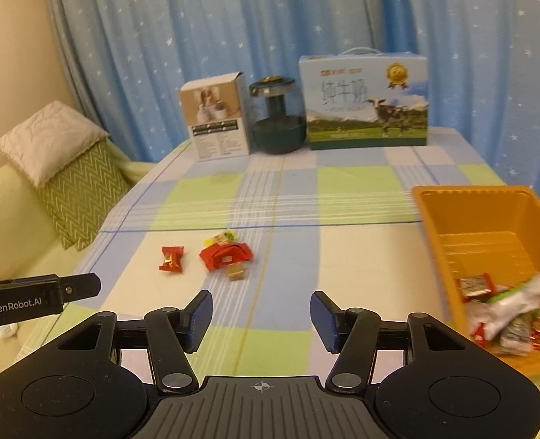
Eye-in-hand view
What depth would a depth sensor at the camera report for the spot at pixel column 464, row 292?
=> 24.8 centimetres or so.
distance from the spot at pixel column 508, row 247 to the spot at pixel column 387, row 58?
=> Best guess: 41.5 centimetres.
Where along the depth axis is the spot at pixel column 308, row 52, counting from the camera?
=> Somewhere near 79.8 centimetres.
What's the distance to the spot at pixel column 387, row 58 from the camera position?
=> 48.7 centimetres or so.
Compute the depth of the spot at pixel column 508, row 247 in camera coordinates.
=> 31.0 centimetres from the camera.
